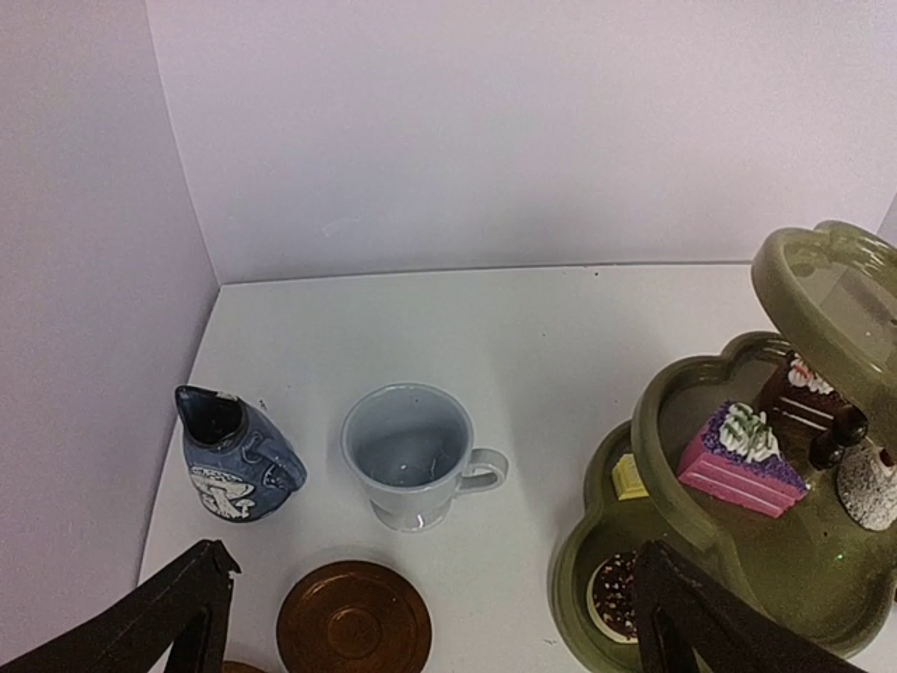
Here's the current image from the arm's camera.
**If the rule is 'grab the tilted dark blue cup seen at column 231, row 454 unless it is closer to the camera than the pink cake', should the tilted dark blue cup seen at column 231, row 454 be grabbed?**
yes

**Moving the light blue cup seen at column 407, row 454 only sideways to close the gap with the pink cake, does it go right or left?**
right

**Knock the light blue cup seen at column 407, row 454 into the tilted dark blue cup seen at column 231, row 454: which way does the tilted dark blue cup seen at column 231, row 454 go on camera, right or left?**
left

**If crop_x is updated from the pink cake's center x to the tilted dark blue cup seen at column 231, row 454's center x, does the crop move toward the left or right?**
left

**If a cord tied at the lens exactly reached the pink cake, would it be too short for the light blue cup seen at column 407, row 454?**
yes

